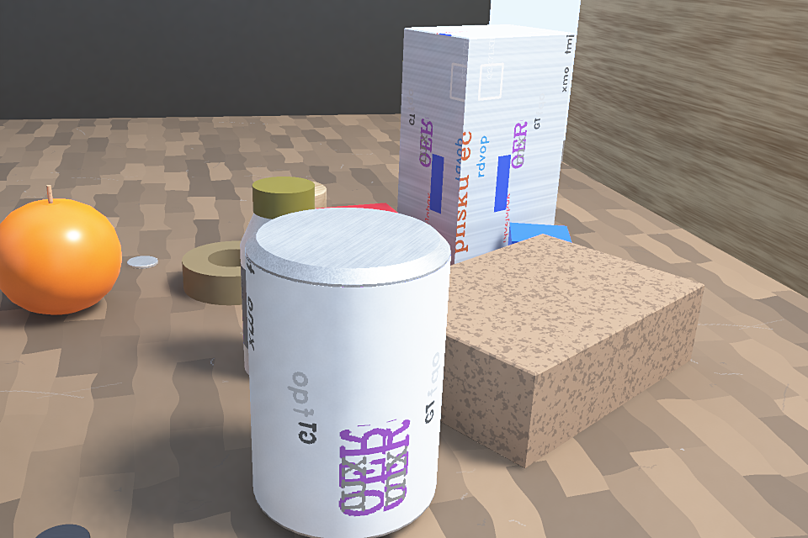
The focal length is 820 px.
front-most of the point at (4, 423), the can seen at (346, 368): can seen at (346, 368)
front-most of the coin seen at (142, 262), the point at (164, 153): coin seen at (142, 262)
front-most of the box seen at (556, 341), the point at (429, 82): box seen at (556, 341)
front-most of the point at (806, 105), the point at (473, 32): point at (473, 32)
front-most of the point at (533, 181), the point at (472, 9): point at (533, 181)
